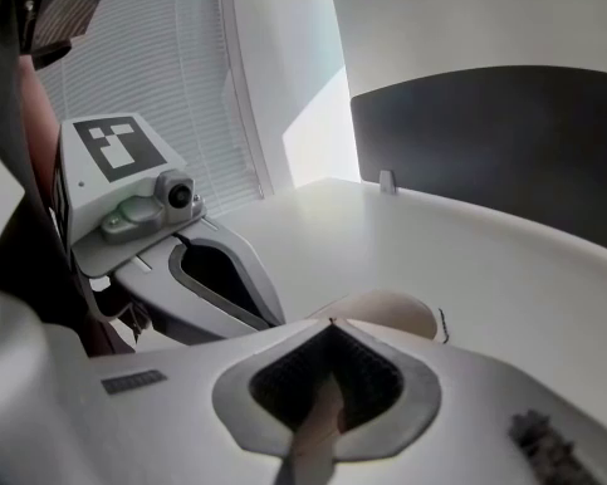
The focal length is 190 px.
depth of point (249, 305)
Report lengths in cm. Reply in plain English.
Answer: 12.0 centimeters, roughly.
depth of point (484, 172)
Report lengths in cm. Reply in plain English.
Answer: 21.3 centimeters, roughly.
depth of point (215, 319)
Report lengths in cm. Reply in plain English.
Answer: 9.3 centimeters, roughly.
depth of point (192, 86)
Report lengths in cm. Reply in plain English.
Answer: 44.5 centimeters, roughly.
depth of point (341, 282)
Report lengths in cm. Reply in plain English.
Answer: 24.0 centimeters, roughly.
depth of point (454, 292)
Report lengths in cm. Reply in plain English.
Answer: 16.8 centimeters, roughly.
